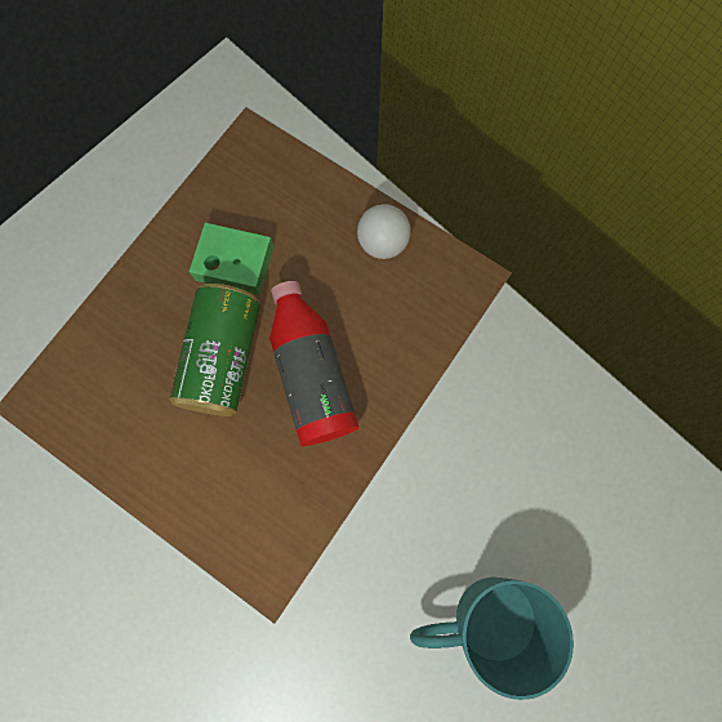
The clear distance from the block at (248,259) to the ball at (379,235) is 93 mm.
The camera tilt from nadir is 13 degrees.
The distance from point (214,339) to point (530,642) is 415 mm.
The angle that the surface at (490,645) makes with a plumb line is 90 degrees.
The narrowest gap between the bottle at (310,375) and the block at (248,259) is 18 mm.
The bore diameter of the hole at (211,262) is 17 mm.
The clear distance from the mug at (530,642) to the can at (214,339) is 261 mm.
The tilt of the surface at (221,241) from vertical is 90 degrees.
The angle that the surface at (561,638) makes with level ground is 86 degrees.
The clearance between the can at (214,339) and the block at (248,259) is 14 mm.
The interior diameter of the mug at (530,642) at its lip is 86 mm.
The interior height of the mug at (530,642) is 82 mm.
